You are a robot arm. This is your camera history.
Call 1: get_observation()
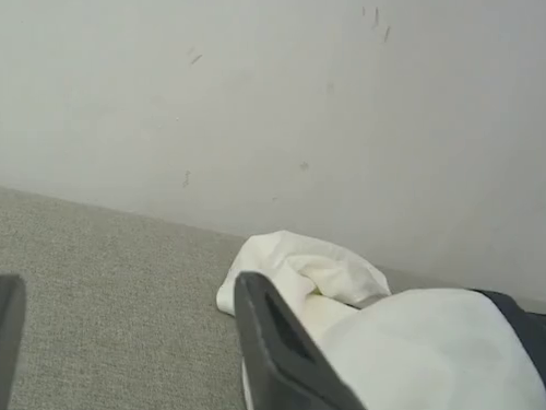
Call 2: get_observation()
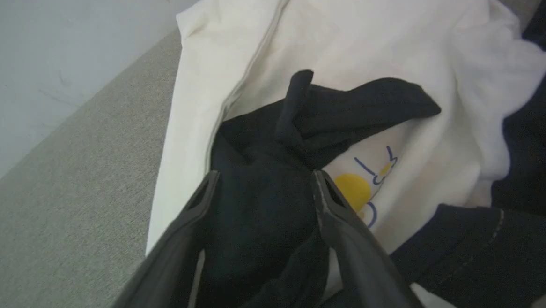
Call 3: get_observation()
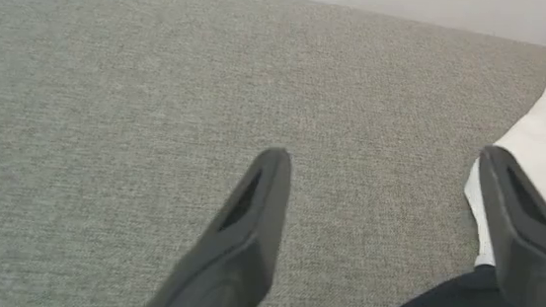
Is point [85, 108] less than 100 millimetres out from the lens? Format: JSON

{"result": false}

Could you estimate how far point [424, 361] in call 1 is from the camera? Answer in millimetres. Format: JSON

{"result_mm": 249}

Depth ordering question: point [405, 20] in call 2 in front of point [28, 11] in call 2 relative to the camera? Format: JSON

{"result": true}

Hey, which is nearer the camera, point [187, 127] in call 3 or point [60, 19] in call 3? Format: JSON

{"result": "point [187, 127] in call 3"}

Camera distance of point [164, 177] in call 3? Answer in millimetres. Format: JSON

{"result_mm": 230}

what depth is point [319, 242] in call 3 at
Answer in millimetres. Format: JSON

{"result_mm": 211}

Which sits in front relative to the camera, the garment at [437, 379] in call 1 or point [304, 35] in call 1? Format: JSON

{"result": "garment at [437, 379] in call 1"}

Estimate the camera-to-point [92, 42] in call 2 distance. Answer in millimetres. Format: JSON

{"result_mm": 369}

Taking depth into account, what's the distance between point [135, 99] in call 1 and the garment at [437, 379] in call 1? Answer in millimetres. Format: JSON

{"result_mm": 411}

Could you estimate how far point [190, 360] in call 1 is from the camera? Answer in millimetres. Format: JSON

{"result_mm": 298}

